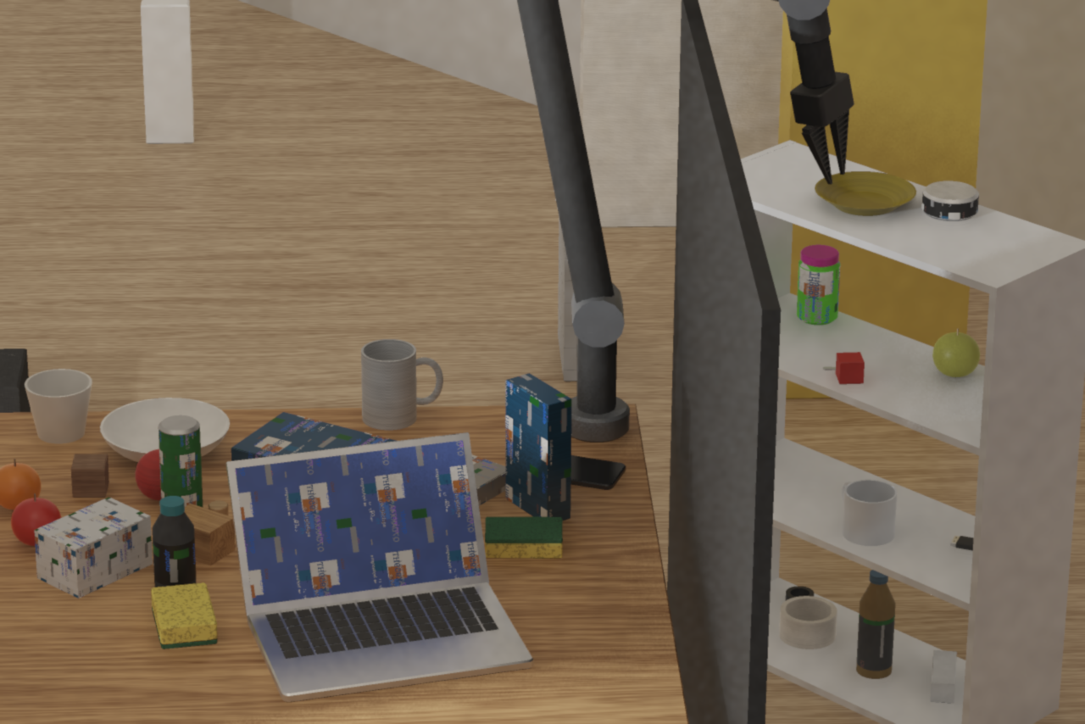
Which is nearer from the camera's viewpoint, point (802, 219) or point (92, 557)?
point (92, 557)

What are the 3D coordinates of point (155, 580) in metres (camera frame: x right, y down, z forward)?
(-0.478, 0.270, 4.381)

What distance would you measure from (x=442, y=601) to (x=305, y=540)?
183mm

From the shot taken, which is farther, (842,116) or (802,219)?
(802,219)

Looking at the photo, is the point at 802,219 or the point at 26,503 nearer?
the point at 26,503

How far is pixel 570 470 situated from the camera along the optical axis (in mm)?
4543

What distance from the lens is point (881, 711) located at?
558.6 centimetres

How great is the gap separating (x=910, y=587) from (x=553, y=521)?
5.287 feet

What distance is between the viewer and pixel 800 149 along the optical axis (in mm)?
5634

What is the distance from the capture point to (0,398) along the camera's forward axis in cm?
610.1

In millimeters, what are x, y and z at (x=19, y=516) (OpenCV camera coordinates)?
(-658, 195, 4466)

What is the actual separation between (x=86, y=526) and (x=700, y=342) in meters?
0.799

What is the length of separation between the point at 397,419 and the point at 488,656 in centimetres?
65.7

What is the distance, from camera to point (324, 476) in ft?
14.277

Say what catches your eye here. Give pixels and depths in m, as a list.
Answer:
- block (90, 476): 4.604 m
- sponge (523, 537): 4.464 m

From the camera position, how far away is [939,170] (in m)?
6.477

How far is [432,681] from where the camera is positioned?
164.75 inches

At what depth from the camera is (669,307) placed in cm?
704.5
